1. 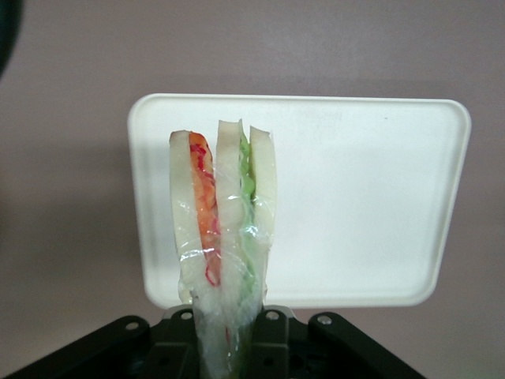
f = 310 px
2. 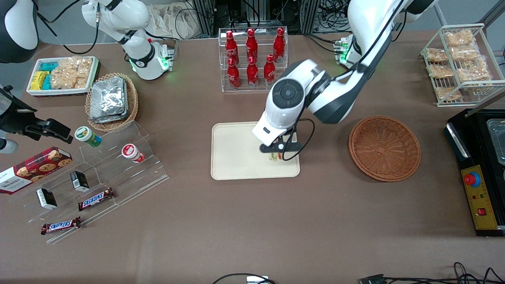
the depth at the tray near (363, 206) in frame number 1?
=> Around 14.8 inches.
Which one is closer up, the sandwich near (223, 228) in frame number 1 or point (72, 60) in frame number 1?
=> The sandwich near (223, 228) in frame number 1.
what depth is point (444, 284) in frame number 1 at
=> Around 16.3 inches.
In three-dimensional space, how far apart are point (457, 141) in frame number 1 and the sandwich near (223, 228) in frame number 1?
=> Around 13.9 inches.
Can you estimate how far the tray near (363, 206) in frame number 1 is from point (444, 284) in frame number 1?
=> Around 6.7 inches.
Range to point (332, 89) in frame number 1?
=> Around 13.2 inches.
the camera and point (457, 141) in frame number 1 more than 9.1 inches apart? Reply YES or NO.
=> YES.
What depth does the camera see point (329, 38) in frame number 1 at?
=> Around 12.6 inches.
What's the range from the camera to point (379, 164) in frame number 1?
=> Around 14.2 inches.
